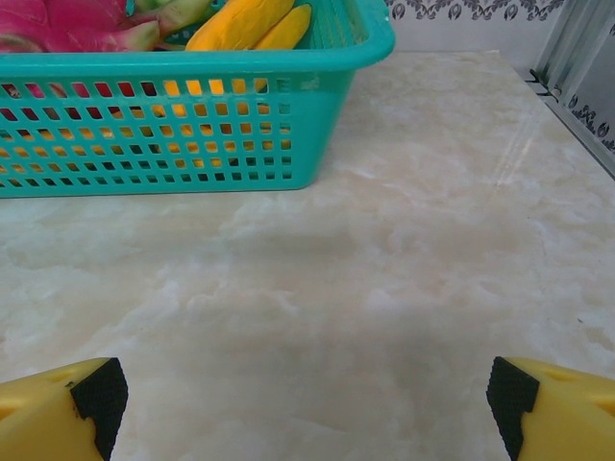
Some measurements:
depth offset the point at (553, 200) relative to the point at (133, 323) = 6.7 centimetres
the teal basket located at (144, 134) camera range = 20.5 centimetres
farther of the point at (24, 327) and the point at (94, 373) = The point at (24, 327)
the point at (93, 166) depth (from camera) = 23.1 centimetres
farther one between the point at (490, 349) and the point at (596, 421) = The point at (490, 349)
